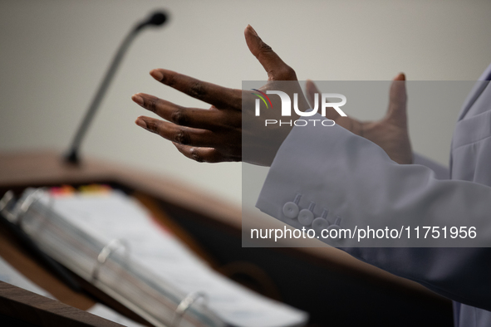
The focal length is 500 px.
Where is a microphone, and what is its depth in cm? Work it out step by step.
Pixel: (106, 81)
Edges: (65, 159), (156, 12)
Apparent size = √((156 - 65)² + (159 - 12)²) = 173 px
True size ≈ 27.9 cm
Depth = focal length · true size / apparent size = 500 · 27.9 / 173 = 80.6 cm
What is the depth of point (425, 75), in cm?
97.6
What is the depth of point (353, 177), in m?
0.366
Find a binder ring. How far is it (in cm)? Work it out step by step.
Pixel: (108, 253)
Edges: (92, 278), (123, 240)
Apparent size = √((123 - 92)² + (278 - 240)²) = 49 px
True size ≈ 5.0 cm
Depth = focal length · true size / apparent size = 500 · 5.0 / 49 = 51.0 cm
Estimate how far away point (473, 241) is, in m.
0.346
